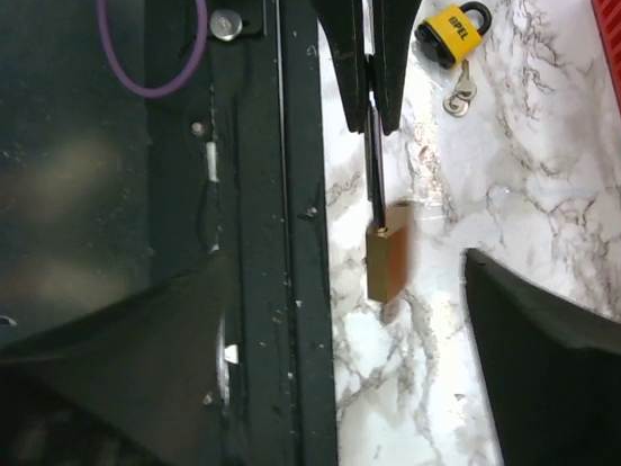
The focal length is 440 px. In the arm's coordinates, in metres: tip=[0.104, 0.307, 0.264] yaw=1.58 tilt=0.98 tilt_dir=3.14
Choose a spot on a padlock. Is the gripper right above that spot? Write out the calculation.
Padlock: at (448, 37)
Going straight down, the gripper lands at: (352, 249)
Error right in the picture ≈ 0.086 m
Error up in the picture ≈ 0.183 m
Picture right, in the arm's axes = (cos(yaw), sin(yaw)) = (cos(1.58), sin(1.58)) = (-0.009, 1.000)
Picture up, in the arm's axes = (-sin(yaw), cos(yaw)) = (-1.000, -0.009)
Move = error right * picture right + error up * picture up = 0.086 * (-0.009, 1.000) + 0.183 * (-1.000, -0.009) = (-0.184, 0.084) m
Target = tip + move = (0.104, 0.307) + (-0.184, 0.084) = (-0.080, 0.391) m
Length of the move = sqrt((-0.184)^2 + 0.084^2) = 0.202 m
Lined up (within 0.02 m)? 0.202 >= 0.02, so no
